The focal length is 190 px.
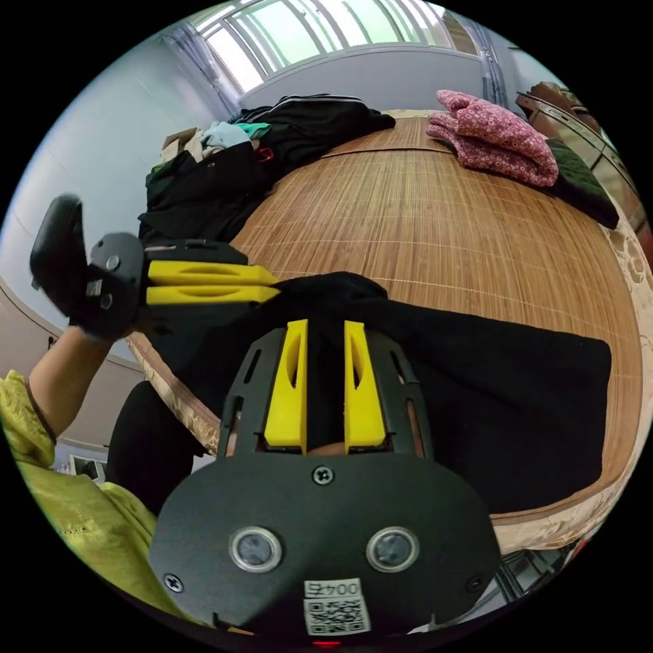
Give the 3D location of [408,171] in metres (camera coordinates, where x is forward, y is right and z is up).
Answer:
(0.398, 0.231, 0.458)

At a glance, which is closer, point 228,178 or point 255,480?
point 255,480

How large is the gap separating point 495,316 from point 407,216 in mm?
262

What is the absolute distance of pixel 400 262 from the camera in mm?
299

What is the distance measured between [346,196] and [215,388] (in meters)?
0.54

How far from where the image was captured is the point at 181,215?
492mm

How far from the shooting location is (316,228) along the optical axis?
0.40 meters

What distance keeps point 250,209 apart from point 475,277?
2.314 ft

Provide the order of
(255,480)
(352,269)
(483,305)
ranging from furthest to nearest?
(352,269)
(483,305)
(255,480)

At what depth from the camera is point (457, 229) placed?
285mm

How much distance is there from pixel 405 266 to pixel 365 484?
0.32 m

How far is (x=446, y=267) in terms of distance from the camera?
267mm

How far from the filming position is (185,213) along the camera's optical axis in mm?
496

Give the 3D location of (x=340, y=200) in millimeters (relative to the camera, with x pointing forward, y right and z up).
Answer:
(426, 33, 344)

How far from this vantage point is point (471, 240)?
26.7 centimetres

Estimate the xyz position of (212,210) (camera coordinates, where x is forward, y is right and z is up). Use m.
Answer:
(0.528, -0.418, 0.440)

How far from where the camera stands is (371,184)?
1.377 ft

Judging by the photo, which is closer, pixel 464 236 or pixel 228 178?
pixel 464 236

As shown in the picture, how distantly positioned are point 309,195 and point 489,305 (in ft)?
1.79

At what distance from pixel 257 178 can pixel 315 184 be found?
227 mm

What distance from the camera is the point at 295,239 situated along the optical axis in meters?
0.41

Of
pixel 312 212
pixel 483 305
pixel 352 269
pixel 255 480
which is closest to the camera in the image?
pixel 255 480

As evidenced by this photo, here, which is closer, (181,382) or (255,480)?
(255,480)
